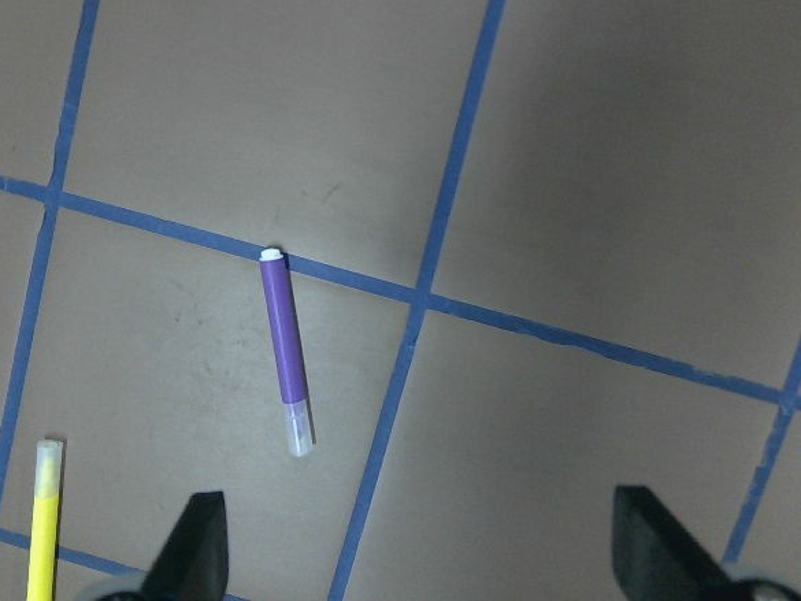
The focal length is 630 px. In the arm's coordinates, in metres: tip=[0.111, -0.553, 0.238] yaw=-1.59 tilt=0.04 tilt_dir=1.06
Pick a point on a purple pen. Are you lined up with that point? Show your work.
Purple pen: at (273, 266)
Going straight down, the gripper lands at: (402, 328)
Offset right in the picture: about -0.079 m
Offset up in the picture: about 0.042 m
Picture right, in the arm's axes = (cos(yaw), sin(yaw)) = (cos(-1.59), sin(-1.59)) = (-0.019, -1.000)
Picture up, in the arm's axes = (-sin(yaw), cos(yaw)) = (1.000, -0.019)
Move = offset right * picture right + offset up * picture up = -0.079 * (-0.019, -1.000) + 0.042 * (1.000, -0.019) = (0.044, 0.078) m
Goal = tip + move = (0.111, -0.553) + (0.044, 0.078) = (0.155, -0.475) m
Distance to move = sqrt(0.044^2 + 0.078^2) = 0.090 m
Lined up (within 0.02 m)? 0.090 >= 0.02, so no
